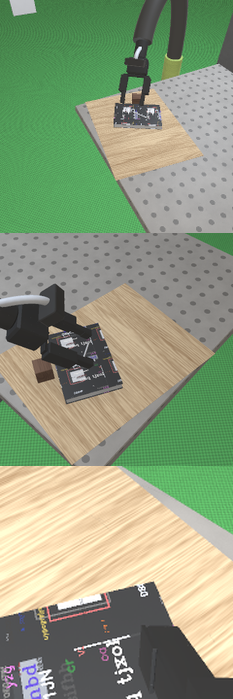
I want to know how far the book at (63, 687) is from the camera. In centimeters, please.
The book at (63, 687) appears at a camera distance of 17.7 centimetres.
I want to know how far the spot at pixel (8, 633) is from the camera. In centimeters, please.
The spot at pixel (8, 633) appears at a camera distance of 19.0 centimetres.
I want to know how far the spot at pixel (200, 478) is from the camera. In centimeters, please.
The spot at pixel (200, 478) appears at a camera distance of 143.0 centimetres.
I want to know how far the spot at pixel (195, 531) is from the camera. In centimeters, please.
The spot at pixel (195, 531) appears at a camera distance of 26.0 centimetres.
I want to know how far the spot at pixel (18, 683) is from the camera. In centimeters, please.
The spot at pixel (18, 683) appears at a camera distance of 17.6 centimetres.
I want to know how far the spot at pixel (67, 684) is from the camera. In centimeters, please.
The spot at pixel (67, 684) appears at a camera distance of 17.8 centimetres.
